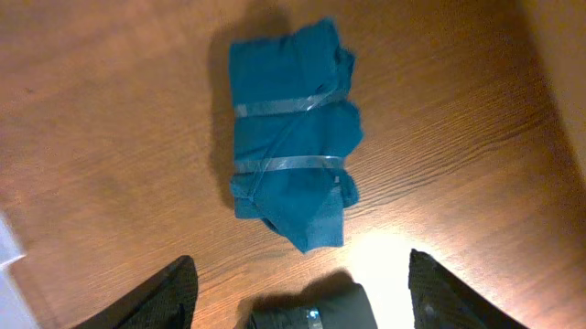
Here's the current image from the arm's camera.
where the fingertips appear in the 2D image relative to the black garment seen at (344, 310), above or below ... above
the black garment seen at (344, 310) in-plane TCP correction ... 2 inches right, then 9 inches down
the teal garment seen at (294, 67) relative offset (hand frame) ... 0 inches right, then 1 inch up, then 10 inches forward
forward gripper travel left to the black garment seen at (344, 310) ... 7 inches
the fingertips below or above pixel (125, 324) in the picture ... above
